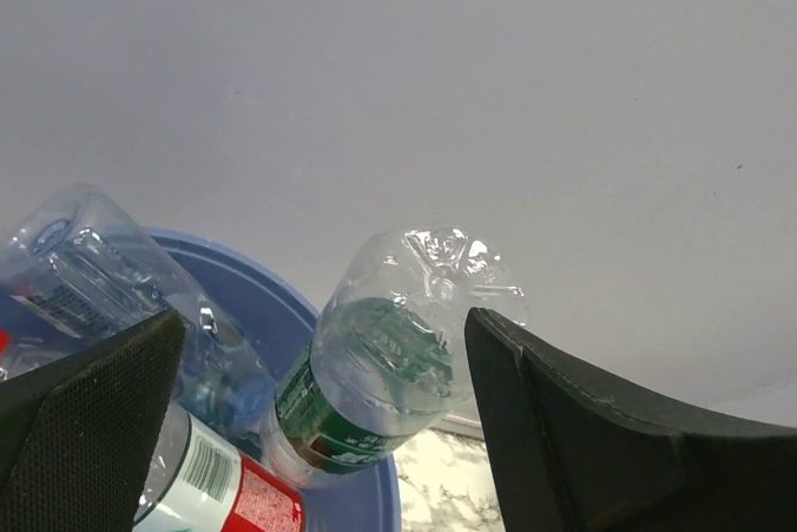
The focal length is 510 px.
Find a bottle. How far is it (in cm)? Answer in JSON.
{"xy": [375, 381], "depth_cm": 17.9}
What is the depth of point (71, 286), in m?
0.208
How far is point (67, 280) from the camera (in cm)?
20.7
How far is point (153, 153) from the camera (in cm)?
38.3
